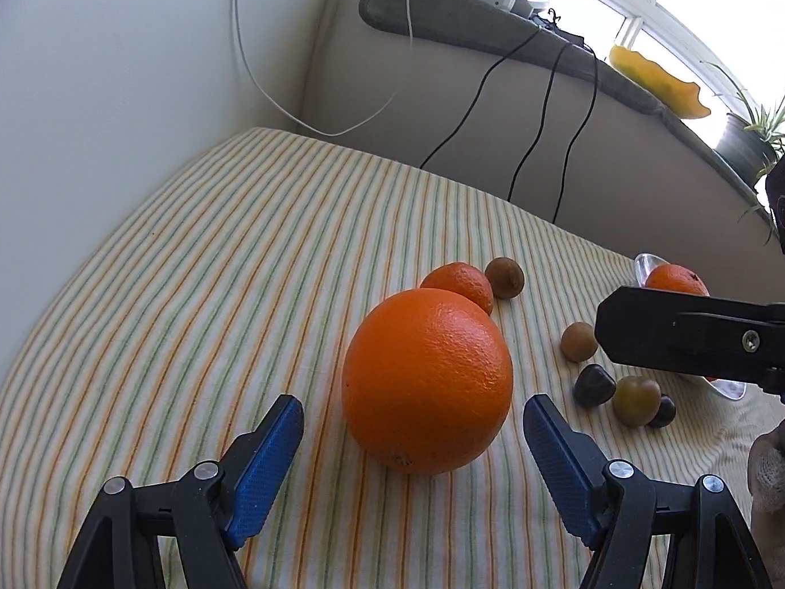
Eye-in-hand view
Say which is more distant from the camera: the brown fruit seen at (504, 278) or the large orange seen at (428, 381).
brown fruit
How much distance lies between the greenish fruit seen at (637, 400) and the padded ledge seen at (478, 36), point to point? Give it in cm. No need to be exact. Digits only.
42
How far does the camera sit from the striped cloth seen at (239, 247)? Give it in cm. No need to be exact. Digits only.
18
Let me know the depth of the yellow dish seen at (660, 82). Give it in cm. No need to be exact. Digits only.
33
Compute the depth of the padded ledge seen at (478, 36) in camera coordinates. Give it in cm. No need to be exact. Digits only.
33
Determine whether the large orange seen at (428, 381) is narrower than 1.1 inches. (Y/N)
N
